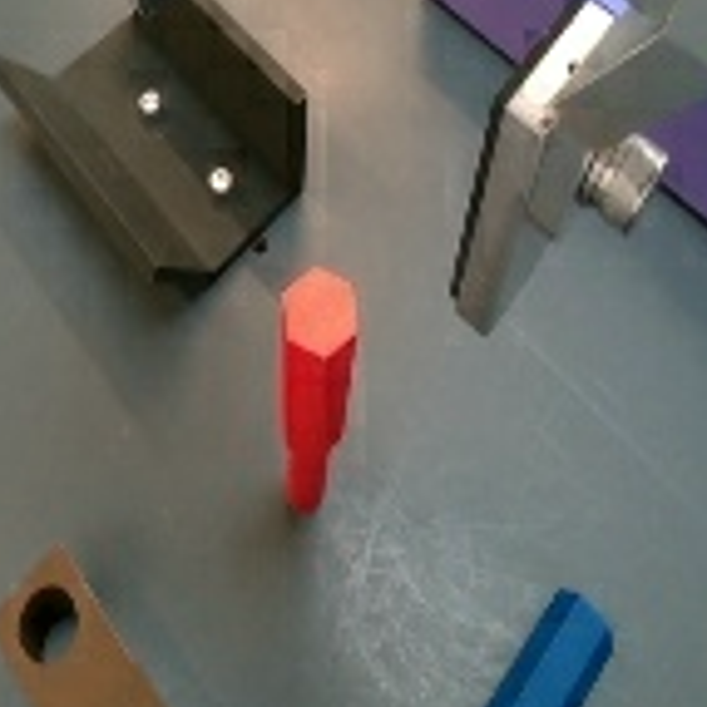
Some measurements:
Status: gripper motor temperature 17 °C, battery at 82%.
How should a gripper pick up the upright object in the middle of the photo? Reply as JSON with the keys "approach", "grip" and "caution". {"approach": "from above, with the fingers on either side of it", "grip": "close gently on two opposite flat sides", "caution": "avoid knocking it over, as it stands on a narrow end"}
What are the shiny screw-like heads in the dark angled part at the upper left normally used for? They are normally used to fasten parts together.
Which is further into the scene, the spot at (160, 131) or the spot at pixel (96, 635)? The spot at (160, 131) is the more distant one.
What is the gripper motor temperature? 17 °C
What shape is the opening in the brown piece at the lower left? Round
